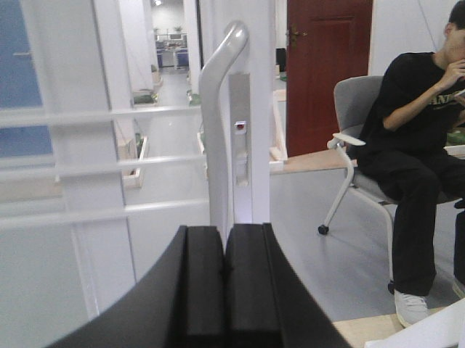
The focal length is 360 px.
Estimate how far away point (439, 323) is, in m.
0.868
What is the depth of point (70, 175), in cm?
47.5
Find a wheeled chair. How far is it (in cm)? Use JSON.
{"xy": [349, 145], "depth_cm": 171.2}
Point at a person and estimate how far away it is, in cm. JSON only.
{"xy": [418, 138], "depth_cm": 157.4}
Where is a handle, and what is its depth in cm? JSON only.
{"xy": [216, 122], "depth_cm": 40.3}
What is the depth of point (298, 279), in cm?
9.0
